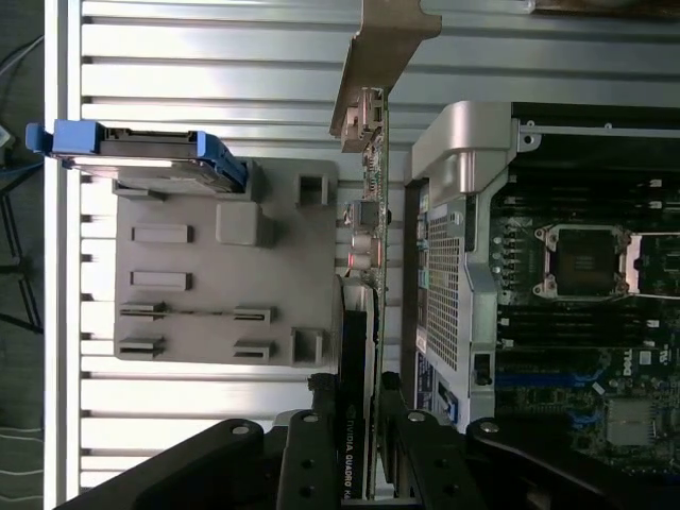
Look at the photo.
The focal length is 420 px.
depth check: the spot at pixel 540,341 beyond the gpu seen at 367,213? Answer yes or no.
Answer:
Yes.
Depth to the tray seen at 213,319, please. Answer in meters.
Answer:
0.417 m.
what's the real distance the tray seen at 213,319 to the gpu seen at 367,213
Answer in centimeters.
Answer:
31.2 cm.
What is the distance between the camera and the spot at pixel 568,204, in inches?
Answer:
16.1 in.
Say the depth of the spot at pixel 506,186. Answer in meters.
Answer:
0.398 m.
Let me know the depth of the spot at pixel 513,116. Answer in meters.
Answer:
0.258 m.
